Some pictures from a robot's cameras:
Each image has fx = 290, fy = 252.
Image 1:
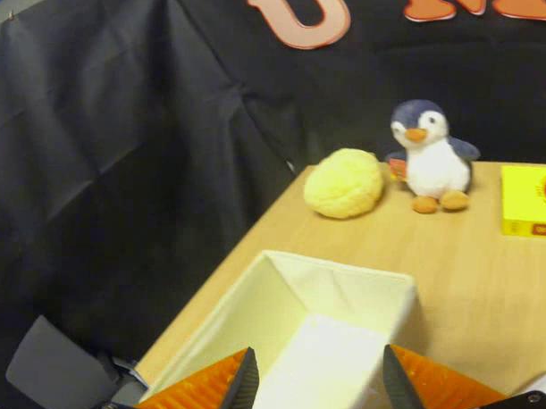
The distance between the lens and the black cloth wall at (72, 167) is seventy-eight centimetres.
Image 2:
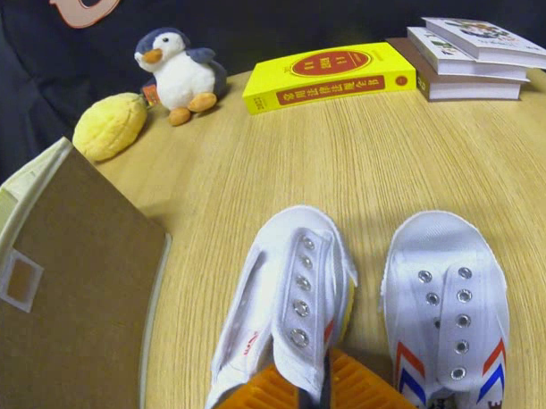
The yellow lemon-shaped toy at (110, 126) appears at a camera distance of forty-eight centimetres.
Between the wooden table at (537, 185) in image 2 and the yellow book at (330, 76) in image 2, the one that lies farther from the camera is the yellow book.
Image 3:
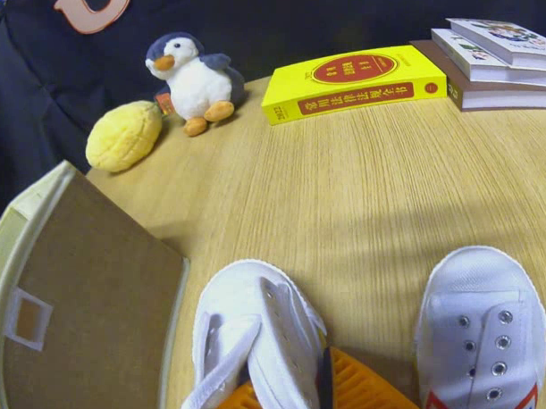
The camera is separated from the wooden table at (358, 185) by twenty-eight centimetres.
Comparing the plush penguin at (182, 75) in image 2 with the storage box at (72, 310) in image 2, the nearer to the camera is the storage box.
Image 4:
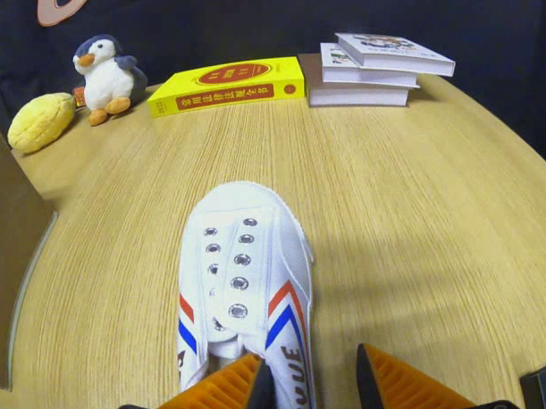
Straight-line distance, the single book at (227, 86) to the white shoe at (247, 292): forty centimetres.
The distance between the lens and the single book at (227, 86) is forty-four centimetres.
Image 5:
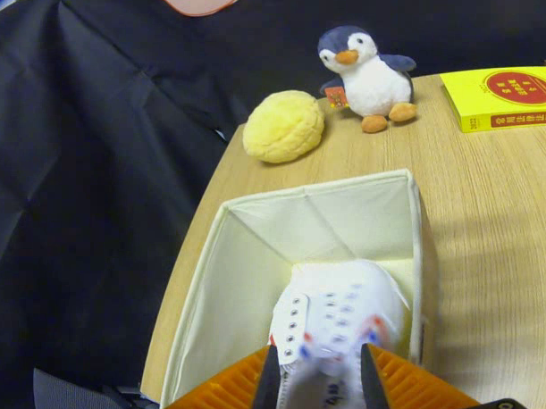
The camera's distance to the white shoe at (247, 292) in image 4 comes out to fifteen centimetres.
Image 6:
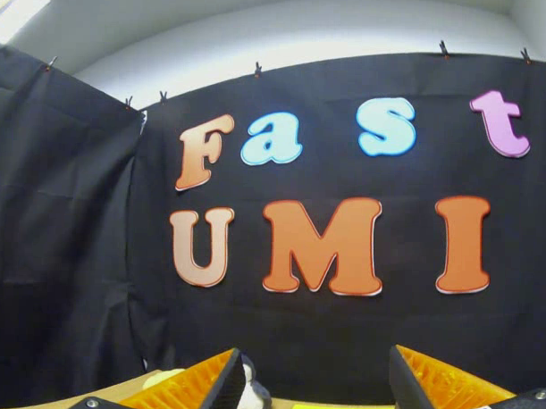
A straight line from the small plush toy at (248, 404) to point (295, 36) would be one hundred ninety-nine centimetres long.
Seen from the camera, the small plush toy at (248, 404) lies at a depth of fifty-four centimetres.
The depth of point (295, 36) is one hundred fifty-two centimetres.
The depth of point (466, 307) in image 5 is twenty-four centimetres.
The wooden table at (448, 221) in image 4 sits twenty-three centimetres from the camera.
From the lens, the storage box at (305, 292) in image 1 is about thirty-four centimetres away.
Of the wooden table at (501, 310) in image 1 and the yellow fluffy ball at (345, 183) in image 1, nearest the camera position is the wooden table.
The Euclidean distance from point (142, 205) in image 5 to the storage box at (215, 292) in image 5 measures seventy-eight centimetres.
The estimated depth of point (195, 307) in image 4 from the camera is fourteen centimetres.
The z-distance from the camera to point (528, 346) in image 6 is forty-eight centimetres.
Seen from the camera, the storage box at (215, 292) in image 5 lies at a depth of twenty-six centimetres.
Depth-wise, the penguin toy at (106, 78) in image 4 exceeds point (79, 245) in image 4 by twenty centimetres.
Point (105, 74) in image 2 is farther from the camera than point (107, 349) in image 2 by fifty-seven centimetres.
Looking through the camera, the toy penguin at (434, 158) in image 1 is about forty-five centimetres away.
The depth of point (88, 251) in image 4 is twenty-five centimetres.
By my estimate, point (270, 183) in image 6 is ninety-eight centimetres from the camera.
